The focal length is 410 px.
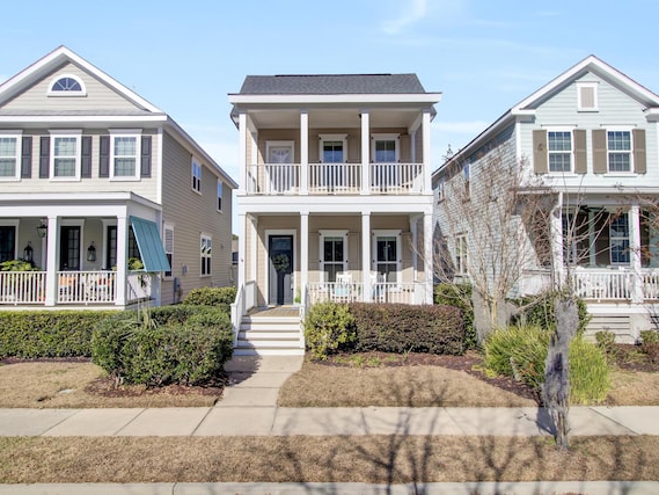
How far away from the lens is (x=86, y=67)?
13740 mm

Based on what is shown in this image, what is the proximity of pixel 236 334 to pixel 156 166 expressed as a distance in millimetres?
6770

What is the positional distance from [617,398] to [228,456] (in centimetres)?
628

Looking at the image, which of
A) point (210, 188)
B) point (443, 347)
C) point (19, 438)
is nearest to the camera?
point (19, 438)

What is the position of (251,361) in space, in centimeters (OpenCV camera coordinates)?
(-182, 265, 942)

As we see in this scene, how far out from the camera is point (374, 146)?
14.3 metres

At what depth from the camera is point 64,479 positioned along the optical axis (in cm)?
397

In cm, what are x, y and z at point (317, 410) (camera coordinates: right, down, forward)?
(-18, 247, 614)

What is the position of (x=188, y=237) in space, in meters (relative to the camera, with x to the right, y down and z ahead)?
(-5.67, -0.42, 16.10)

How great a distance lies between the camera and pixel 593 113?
14243 millimetres

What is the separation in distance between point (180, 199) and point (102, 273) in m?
5.05

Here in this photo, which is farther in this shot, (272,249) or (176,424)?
(272,249)

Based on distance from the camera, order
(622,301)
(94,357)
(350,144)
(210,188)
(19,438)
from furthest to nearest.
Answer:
1. (210,188)
2. (350,144)
3. (622,301)
4. (94,357)
5. (19,438)

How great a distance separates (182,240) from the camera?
50.7 feet

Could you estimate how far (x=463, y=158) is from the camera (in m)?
17.9

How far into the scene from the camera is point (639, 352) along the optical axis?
32.6ft

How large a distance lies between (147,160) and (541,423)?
1296 cm

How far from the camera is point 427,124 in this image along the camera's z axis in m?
12.0

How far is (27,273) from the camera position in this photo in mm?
10776

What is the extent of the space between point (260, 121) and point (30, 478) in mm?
11334

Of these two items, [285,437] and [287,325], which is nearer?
[285,437]

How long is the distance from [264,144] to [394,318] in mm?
7840

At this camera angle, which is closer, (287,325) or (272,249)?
(287,325)
